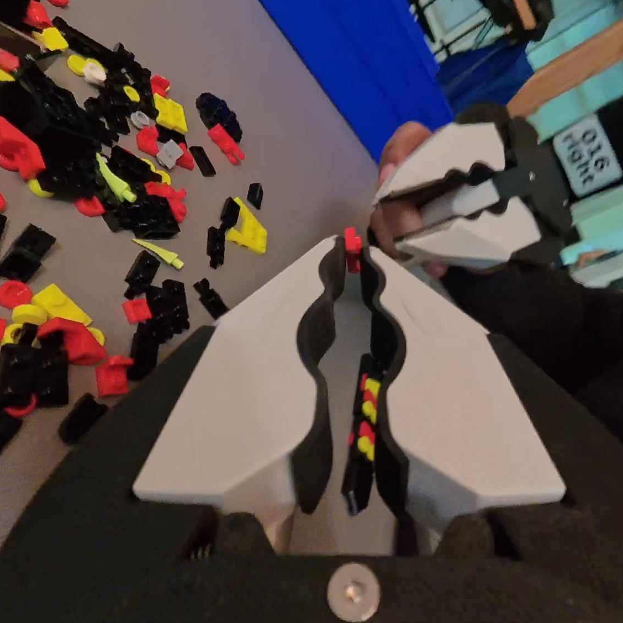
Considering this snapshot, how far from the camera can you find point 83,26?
20.4 centimetres

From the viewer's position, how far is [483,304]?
400mm

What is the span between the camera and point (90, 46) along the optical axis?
19.3cm

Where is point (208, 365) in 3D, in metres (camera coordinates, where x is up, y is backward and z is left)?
(-0.010, -0.090, 0.019)

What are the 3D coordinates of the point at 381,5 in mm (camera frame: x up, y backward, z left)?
(279, -384, -67)

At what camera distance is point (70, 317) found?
0.476 feet

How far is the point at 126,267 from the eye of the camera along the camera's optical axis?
0.174 metres

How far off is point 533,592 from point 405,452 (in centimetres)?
2.5

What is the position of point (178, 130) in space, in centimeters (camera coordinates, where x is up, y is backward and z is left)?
(9.1, -22.5, 6.3)

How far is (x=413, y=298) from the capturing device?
0.104m

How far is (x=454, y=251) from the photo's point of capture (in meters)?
0.174

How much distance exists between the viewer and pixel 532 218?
21.6cm

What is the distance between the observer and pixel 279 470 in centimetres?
7.0
